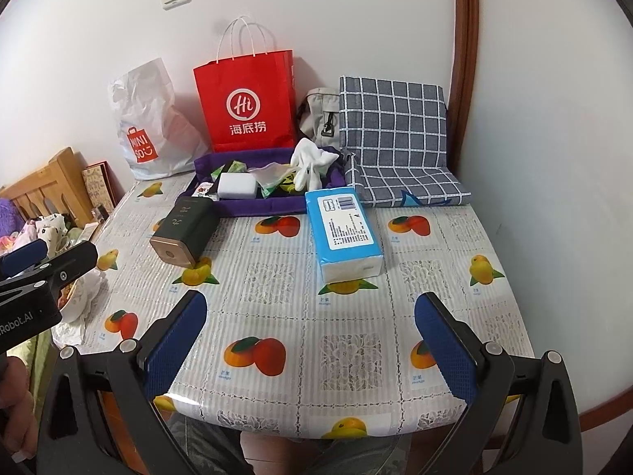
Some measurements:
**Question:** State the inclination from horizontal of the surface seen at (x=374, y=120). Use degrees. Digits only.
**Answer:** 65

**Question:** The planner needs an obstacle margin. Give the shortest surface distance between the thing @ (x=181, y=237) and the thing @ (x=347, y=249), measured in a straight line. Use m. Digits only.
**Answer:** 0.168

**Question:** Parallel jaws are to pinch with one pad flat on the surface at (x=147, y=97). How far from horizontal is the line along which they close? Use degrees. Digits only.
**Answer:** 0

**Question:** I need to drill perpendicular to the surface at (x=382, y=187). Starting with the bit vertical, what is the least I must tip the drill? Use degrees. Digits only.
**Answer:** 7

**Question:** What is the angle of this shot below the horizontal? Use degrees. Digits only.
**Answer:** 47

